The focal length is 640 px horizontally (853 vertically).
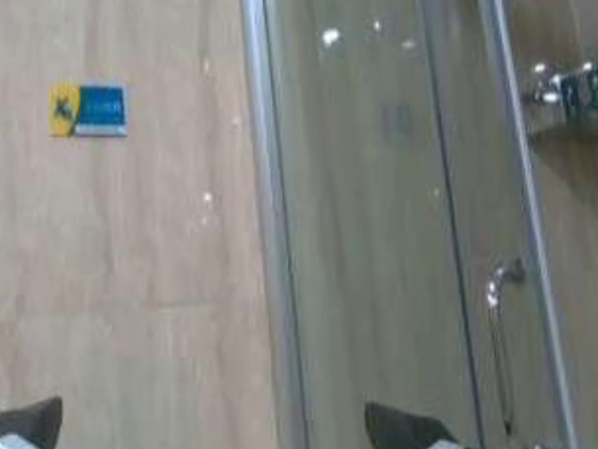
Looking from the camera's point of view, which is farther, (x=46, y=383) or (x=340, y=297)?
(x=340, y=297)

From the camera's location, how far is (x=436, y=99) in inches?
31.50

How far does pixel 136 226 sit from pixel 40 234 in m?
0.15

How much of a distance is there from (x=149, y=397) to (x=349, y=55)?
1.605 ft

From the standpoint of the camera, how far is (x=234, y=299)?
1.05 meters

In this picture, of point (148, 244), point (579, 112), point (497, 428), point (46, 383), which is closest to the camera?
point (497, 428)

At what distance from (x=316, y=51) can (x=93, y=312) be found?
48.3cm

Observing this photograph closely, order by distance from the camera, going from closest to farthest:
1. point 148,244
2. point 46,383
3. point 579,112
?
point 46,383 → point 148,244 → point 579,112

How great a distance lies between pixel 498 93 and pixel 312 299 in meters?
0.41

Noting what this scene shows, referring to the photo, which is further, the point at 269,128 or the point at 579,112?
the point at 579,112

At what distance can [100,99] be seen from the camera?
98.8 centimetres

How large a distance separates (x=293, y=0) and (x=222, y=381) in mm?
502

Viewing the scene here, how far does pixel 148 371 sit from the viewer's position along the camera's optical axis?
3.143ft

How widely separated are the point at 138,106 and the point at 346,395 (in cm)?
47.0

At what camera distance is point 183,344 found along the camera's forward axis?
0.99 metres

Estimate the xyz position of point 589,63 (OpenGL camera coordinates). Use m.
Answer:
(0.589, 0.252, -1.456)

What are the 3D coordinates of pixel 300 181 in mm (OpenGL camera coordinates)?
(-2, 54, -1082)

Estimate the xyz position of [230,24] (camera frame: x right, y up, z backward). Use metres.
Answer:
(-0.124, 0.264, -1.119)

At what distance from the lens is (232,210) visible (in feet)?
3.51

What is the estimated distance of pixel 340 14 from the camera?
1017 mm

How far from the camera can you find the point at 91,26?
997mm

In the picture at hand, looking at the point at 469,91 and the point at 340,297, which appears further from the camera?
the point at 340,297

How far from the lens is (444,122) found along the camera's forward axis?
0.79 metres
